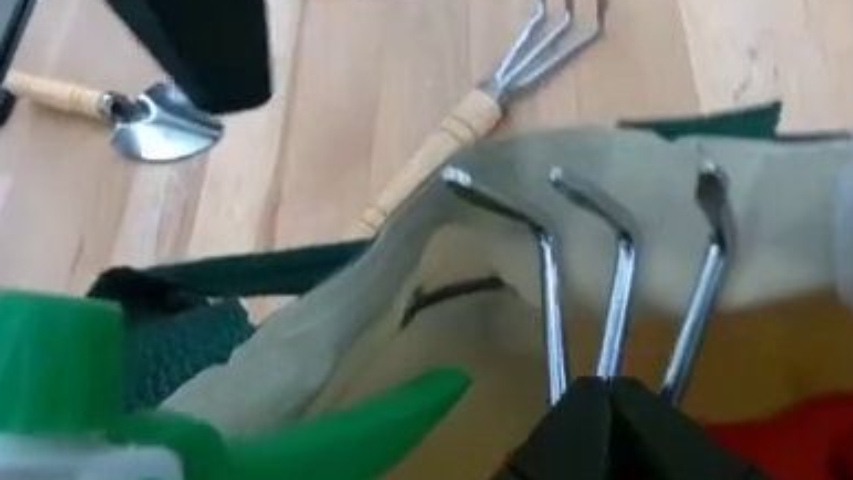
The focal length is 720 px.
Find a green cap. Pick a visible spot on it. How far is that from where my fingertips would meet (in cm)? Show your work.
Where the fingertips would meet: at (599, 403), depth ~ 10.9 cm
Green cap: at (38, 357), depth ~ 7.7 cm
Forward = object depth - fingertip depth = 7.7 - 10.9 = -3.2 cm
Right of the fingertips ~ -6.4 cm
Down from the fingertips ~ -1.0 cm
Straight-line distance = sqrt(forward**2 + right**2 + down**2) = sqrt((-3.2)**2 + (-6.4)**2 + (-1.0)**2) = 7.2 cm
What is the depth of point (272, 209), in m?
0.326
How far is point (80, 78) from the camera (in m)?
0.432
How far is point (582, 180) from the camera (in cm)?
12.0
